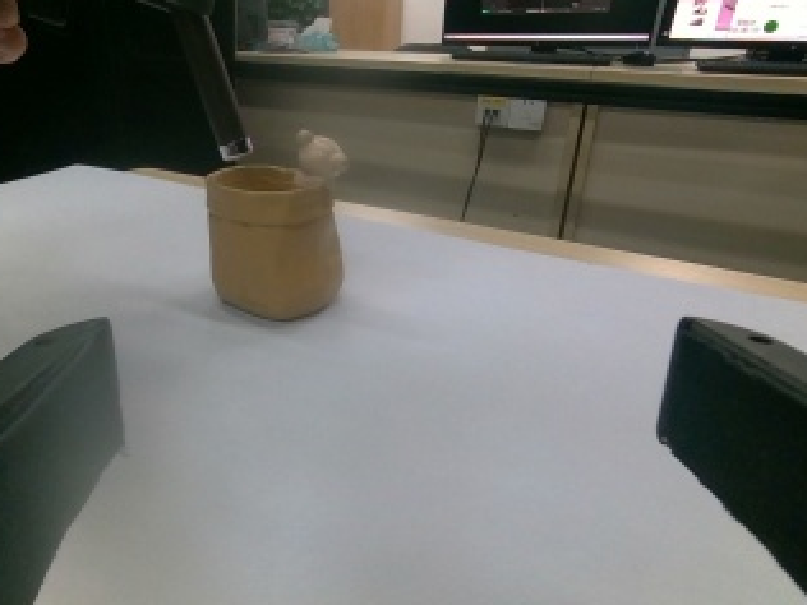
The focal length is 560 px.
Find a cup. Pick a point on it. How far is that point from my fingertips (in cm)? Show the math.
Where the fingertips would meet: pixel (382, 330), depth: about 11.2 cm
Cup: pixel (274, 238), depth: about 31.4 cm
Forward = object depth - fingertip depth = 31.4 - 11.2 = 20.2 cm
Right of the fingertips: about -4.5 cm
Down from the fingertips: about -4.0 cm
Straight-line distance = sqrt(forward^2 + right^2 + down^2) = sqrt(20.2^2 + (-4.5)^2 + (-4.0)^2) = 21.1 cm
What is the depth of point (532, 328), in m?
0.33
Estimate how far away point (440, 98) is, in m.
1.47
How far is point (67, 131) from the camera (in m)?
1.09
